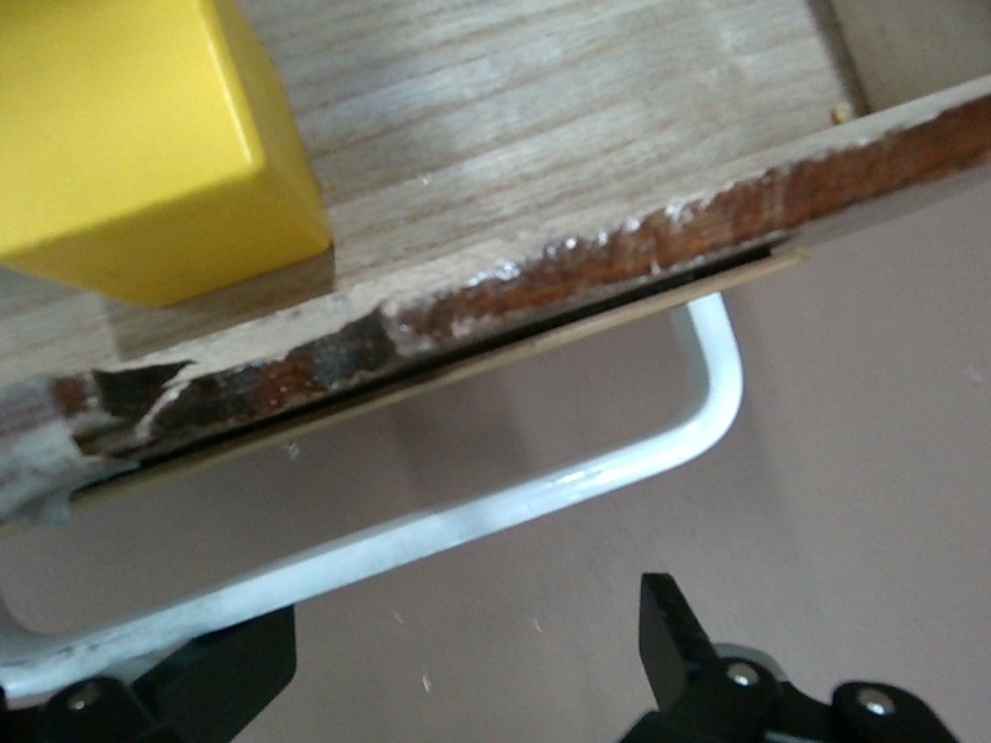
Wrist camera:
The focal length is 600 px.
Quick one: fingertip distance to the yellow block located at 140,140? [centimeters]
13.1cm.
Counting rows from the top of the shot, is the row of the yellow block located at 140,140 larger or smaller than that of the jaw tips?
Smaller.
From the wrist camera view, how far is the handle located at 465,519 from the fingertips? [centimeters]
4.4cm.
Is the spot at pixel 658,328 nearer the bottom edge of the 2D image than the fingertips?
No.
